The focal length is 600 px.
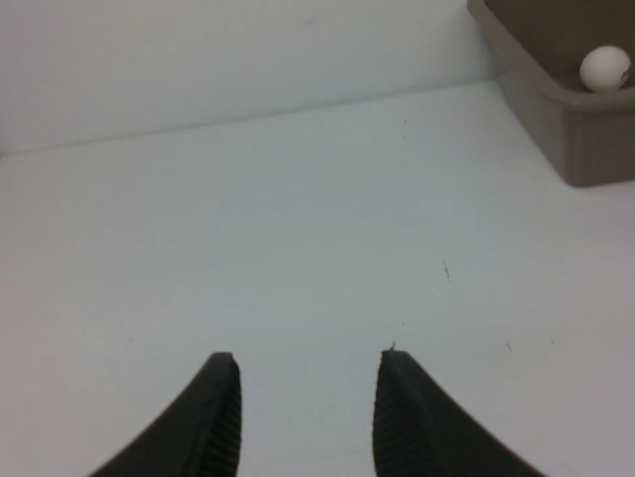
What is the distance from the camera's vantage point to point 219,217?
0.470 metres

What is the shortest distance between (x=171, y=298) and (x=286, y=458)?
0.490ft

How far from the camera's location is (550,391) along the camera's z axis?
31.6 centimetres

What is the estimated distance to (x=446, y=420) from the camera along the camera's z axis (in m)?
0.089

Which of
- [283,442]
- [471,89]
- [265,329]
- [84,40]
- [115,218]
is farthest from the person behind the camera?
[471,89]

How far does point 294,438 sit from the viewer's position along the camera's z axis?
0.310 m

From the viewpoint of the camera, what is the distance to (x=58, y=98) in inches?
22.34

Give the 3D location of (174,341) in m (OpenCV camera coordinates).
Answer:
(-0.090, 0.065, 0.373)

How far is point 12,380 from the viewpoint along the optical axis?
36.2 centimetres

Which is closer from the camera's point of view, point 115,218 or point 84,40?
point 115,218

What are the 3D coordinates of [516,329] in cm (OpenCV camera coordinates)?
(11.5, 5.3, 35.0)

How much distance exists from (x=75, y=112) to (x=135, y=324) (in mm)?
286

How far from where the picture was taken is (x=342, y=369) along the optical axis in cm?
34.1

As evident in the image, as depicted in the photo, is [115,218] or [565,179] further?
[115,218]

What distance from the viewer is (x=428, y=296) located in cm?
37.8

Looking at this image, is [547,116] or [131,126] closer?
[547,116]

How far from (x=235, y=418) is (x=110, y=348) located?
29.7 centimetres

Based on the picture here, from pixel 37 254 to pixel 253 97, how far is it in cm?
24.9

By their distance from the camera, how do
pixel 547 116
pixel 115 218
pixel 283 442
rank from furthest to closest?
pixel 115 218, pixel 547 116, pixel 283 442

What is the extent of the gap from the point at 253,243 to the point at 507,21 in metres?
0.302

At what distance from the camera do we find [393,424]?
0.330 ft

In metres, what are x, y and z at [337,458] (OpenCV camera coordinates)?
(0.010, 0.110, 0.299)

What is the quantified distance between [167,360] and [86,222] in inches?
7.17
